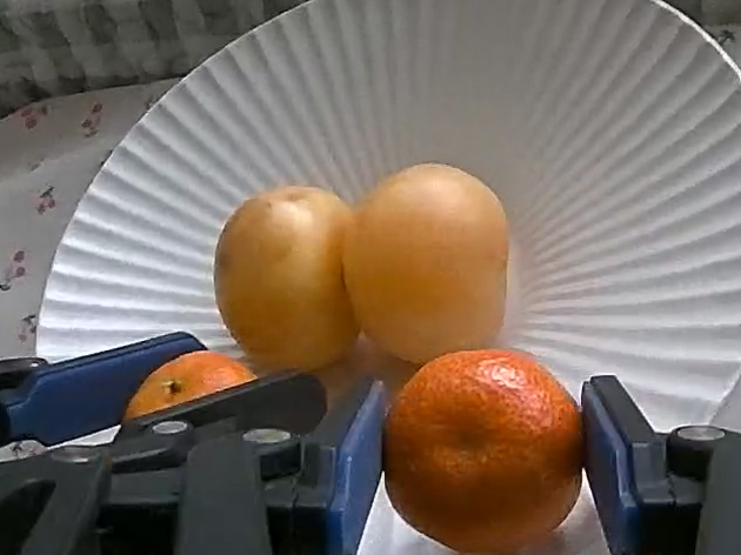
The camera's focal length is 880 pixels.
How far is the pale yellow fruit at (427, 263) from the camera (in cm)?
22.1
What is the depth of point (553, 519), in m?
0.130
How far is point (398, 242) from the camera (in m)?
0.211
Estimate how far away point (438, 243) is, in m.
0.209
